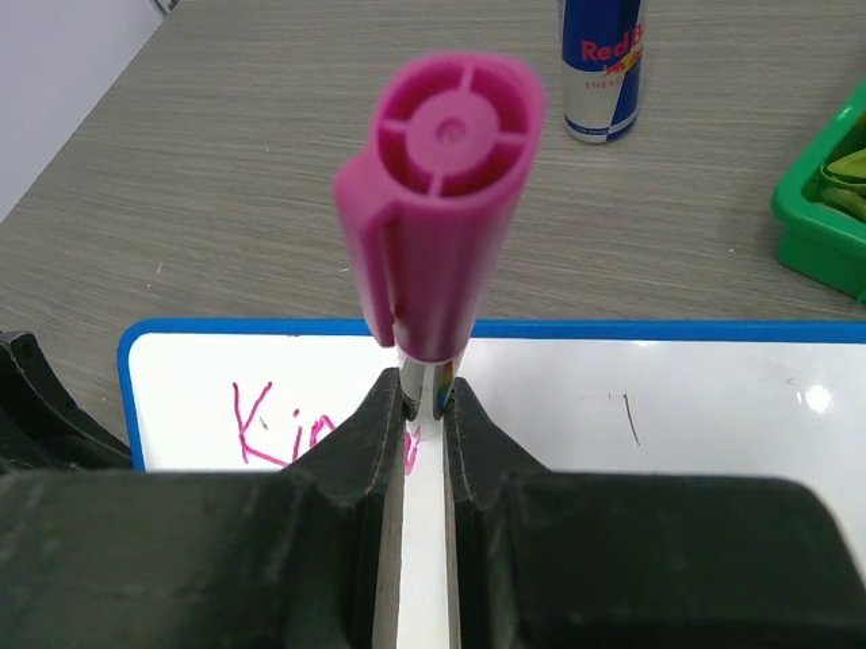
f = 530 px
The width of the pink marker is 1.8 centimetres.
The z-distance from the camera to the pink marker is 4.6 centimetres.
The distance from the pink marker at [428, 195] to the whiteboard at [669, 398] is 15.5 centimetres.
